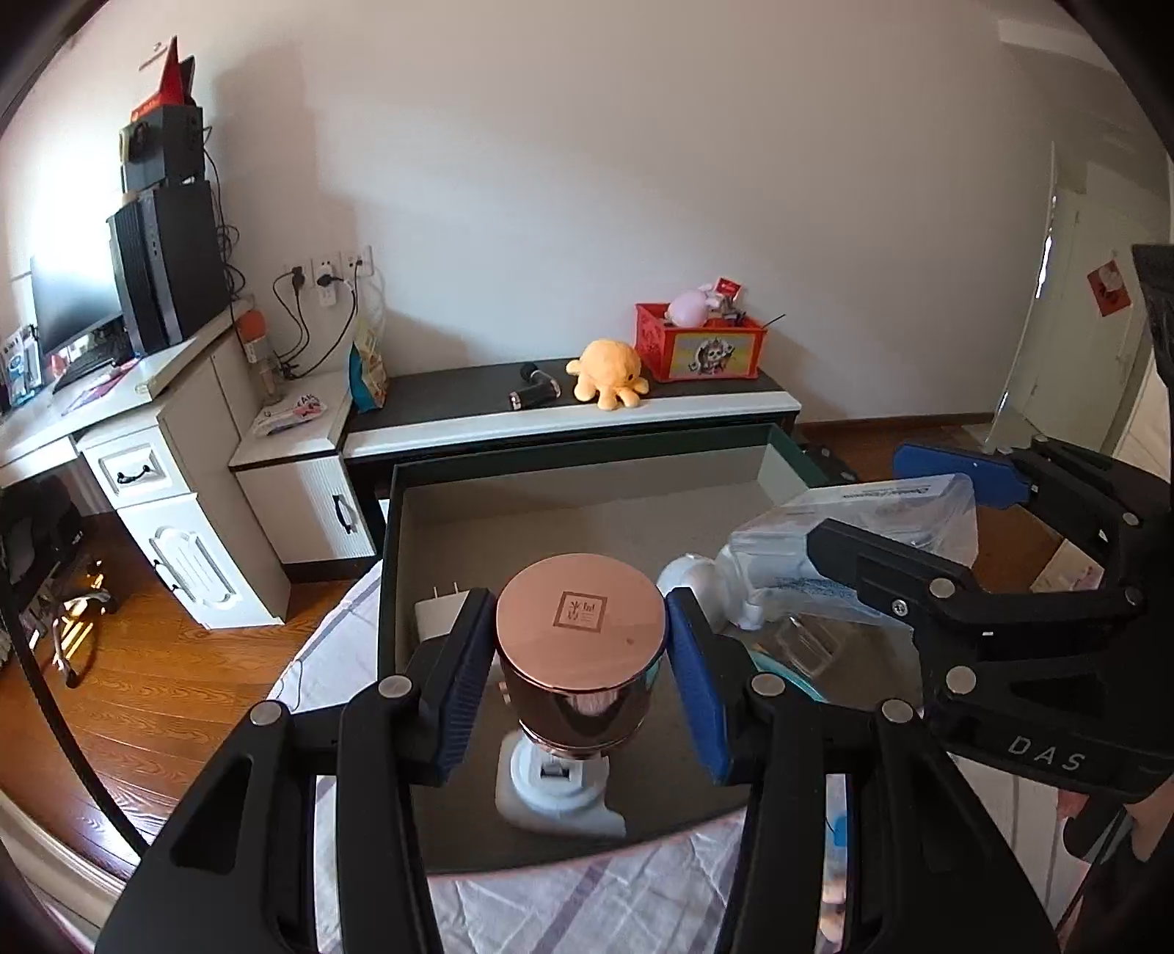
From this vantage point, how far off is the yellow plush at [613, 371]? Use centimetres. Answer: Close to 104.3 cm.
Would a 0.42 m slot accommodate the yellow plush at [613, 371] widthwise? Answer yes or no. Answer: Yes.
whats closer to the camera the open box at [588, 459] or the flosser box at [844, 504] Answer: The flosser box sits closer.
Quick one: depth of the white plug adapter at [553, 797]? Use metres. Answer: 0.135 m from the camera.
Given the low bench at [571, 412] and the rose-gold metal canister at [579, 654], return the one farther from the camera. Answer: The low bench.
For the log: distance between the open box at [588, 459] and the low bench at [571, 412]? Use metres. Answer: 0.755 m or so.
